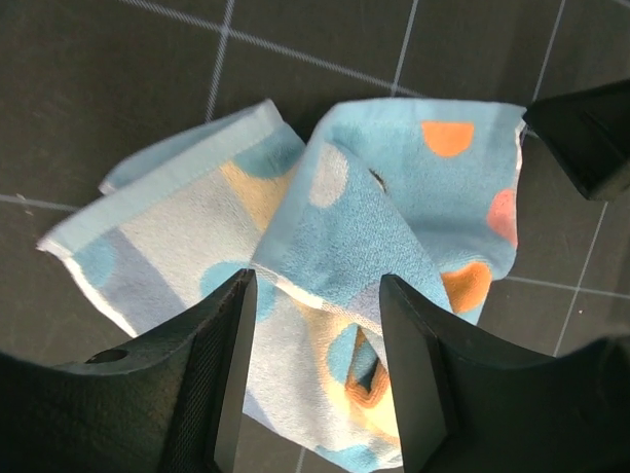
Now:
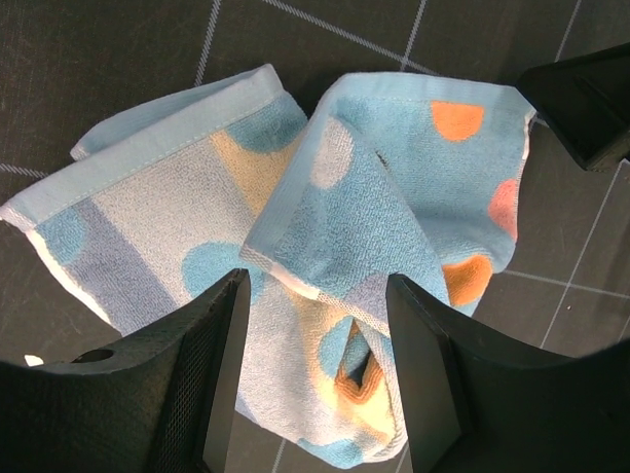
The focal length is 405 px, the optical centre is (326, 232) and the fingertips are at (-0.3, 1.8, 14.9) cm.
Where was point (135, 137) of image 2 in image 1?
[154, 171]
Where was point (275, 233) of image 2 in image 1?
[279, 249]
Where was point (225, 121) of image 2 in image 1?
[232, 153]
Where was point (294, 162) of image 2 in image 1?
[293, 185]
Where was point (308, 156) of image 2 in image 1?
[307, 179]
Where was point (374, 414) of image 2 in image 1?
[384, 419]
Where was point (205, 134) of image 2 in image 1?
[214, 165]
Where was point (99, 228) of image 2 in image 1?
[126, 254]
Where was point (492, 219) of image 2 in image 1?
[491, 228]
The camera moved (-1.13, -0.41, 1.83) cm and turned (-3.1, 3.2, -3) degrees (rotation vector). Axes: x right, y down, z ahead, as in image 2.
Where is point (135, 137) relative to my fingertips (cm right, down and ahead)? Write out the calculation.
Same point in image 1: (154, 171)
Lens distortion: small
With the camera's turn undone = (154, 171) rotated by (3.1, -3.2, 3) degrees = (129, 137)
Parallax in x = 129 − 135 = -6 px, too small to triangulate
Depth ≈ 17.3 cm
Right of the camera = (x − centre x) × depth / focal length = (135 − 326) × 17.3 / 405 = -8.2 cm
Down from the camera = (y − centre y) × depth / focal length = (137 − 232) × 17.3 / 405 = -4.1 cm
From the fingertips = (right, down, depth) − fingertips = (-8.2, -4.1, 17.3) − (-0.3, 1.8, 14.9) = (-7.9, -5.9, 2.4) cm
If I closed now, would that point be between the fingertips? no
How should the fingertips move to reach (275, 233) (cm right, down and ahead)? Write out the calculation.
Same point in image 1: (279, 249)
Lens distortion: small
With the camera's turn undone = (279, 249) rotated by (3.1, -3.2, 3) degrees = (256, 224)
Parallax in x = 256 − 275 = -19 px
Pixels from centre = 256 − 326 = -70 px
Depth = (focal length × move right − pixels from centre × move ahead) / parallax = (405 × (-1.13) − (-70) × 1.83) / (-19) = (-457.65 − (-128.1)) / (-19) = -329.55 / (-19) = 17.3 cm
Right of the camera = (x − centre x) × depth / focal length = (275 − 326) × 17.3 / 405 = -2.2 cm
Down from the camera = (y − centre y) × depth / focal length = (233 − 232) × 17.3 / 405 = 0.0 cm
From the fingertips = (right, down, depth) − fingertips = (-2.2, 0.0, 17.3) − (-0.3, 1.8, 14.9) = (-1.9, -1.8, 2.4) cm
If I closed now, would that point be between the fingertips? no
